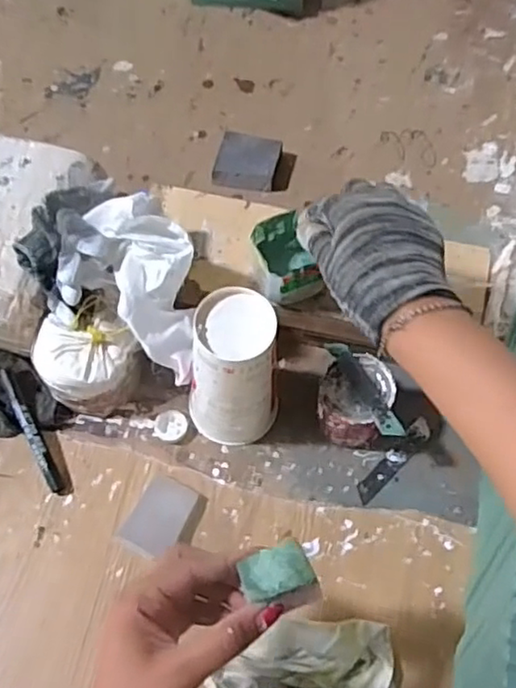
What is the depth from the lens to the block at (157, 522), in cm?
56.0
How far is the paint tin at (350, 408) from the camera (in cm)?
58.1
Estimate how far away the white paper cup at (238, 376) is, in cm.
55.0
